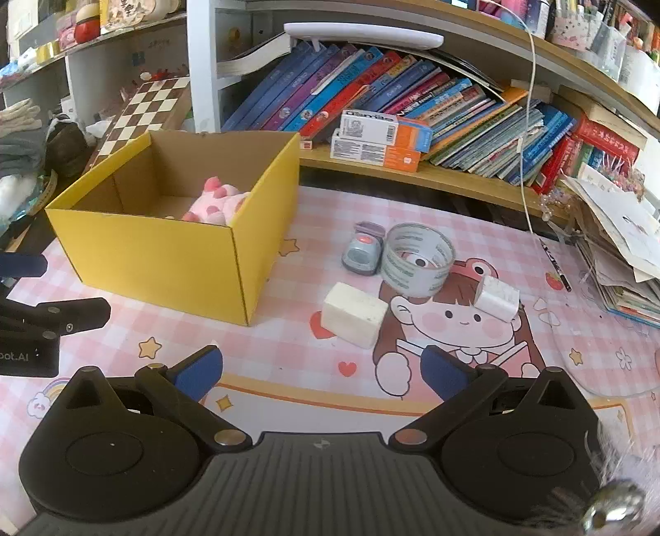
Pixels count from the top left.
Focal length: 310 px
What's the camera's distance to the spot at (x=455, y=241)? About 416 mm
Report the depth value at the spot at (x=199, y=318). About 292 mm
how far away is the spot at (x=155, y=165) from the camera in this shot About 411 mm
